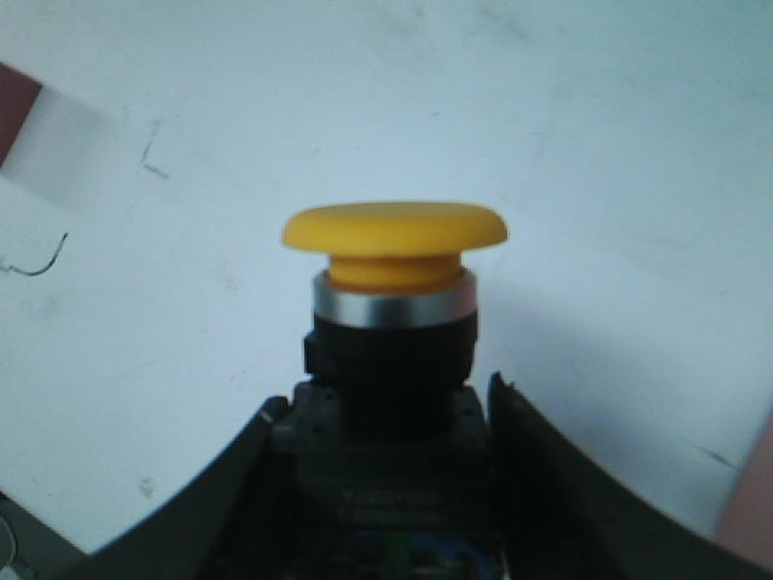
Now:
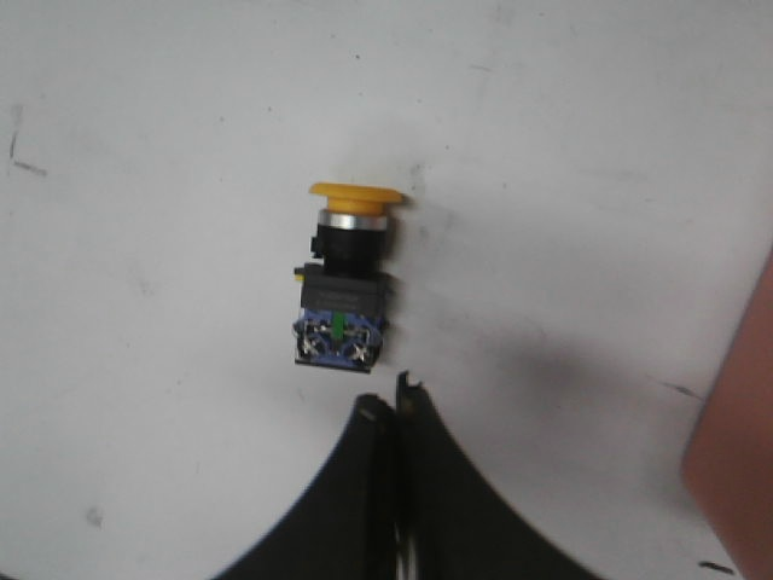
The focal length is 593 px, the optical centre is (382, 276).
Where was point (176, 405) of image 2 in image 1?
[235, 390]
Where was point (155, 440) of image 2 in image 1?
[210, 419]
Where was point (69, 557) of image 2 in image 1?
[113, 517]
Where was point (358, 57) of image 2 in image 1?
[442, 113]
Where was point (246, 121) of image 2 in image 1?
[340, 155]
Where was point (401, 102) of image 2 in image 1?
[473, 154]
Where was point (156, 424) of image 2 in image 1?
[214, 405]
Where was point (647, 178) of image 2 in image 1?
[689, 246]
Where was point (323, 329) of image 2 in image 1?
moved
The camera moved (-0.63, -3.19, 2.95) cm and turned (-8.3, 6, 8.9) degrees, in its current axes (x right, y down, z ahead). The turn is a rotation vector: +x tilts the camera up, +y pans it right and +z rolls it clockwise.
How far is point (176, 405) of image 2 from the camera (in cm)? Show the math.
Same point in image 1: (235, 390)
Lens distortion: small
With the camera's turn undone = (235, 390) rotated by (8.3, -6, -8.9) degrees = (184, 331)
Shift in y = 331 - 405 = -74 px
Pixels from centre = 331 - 276 = 55 px
Depth = (focal length * move down - pixels from centre * move ahead) / shift = (593 * (-3.19) - 55 * 2.95) / (-74) = (-1891.67 - 162.25) / (-74) = -2053.92 / (-74) = 27.8 cm
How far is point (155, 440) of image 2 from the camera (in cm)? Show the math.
Same point in image 1: (210, 419)
Lens distortion: small
With the camera's turn undone = (210, 419) rotated by (8.3, -6, -8.9) degrees = (164, 364)
Shift in y = 364 - 440 = -76 px
Pixels from centre = 364 - 276 = 88 px
Depth = (focal length * move down - pixels from centre * move ahead) / shift = (593 * (-3.19) - 88 * 2.95) / (-76) = (-1891.67 - 259.6) / (-76) = -2151.27 / (-76) = 28.3 cm
